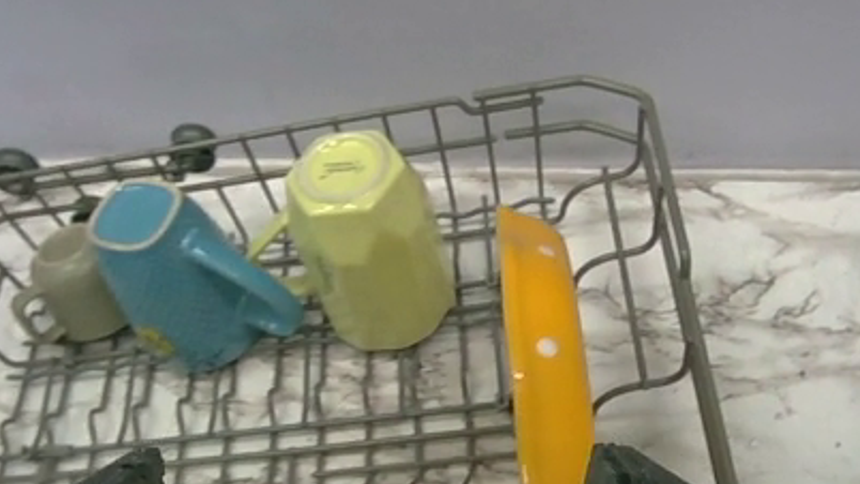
<question>If this photo were rotated 180 degrees, which would then sit nearer the top edge, the yellow mug located at (356, 215) or the blue mug located at (200, 305)?</question>
<answer>The blue mug</answer>
<question>With only leftward moves allowed in the camera's view, which of the blue mug located at (200, 305) or the yellow mug located at (356, 215) should be moved to close the gap between them?</question>
<answer>The yellow mug</answer>
<question>If a push sent the blue mug located at (200, 305) sliding toward the yellow mug located at (356, 215), which direction would it head from the camera's viewpoint, left or right?</question>
<answer>Right</answer>
